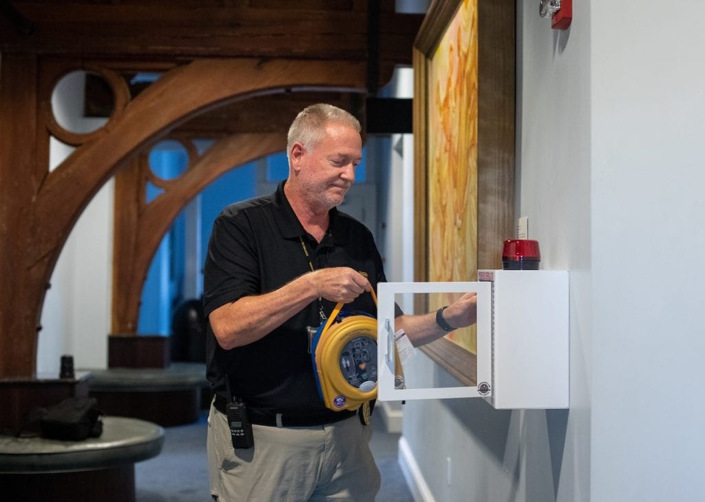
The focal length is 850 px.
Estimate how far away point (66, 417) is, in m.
3.998
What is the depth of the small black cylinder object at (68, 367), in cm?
439.1
